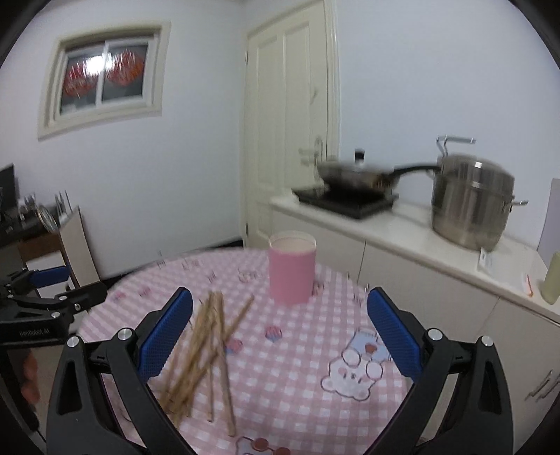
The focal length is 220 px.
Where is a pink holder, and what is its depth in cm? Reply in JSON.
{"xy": [292, 271], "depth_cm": 33.9}
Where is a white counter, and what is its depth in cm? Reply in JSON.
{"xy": [403, 228], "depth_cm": 54.5}
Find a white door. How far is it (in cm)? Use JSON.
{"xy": [291, 123], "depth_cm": 124.1}
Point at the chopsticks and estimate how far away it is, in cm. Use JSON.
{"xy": [203, 354], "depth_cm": 25.9}
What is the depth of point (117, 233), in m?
1.30
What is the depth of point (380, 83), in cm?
74.5
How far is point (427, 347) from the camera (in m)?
0.06
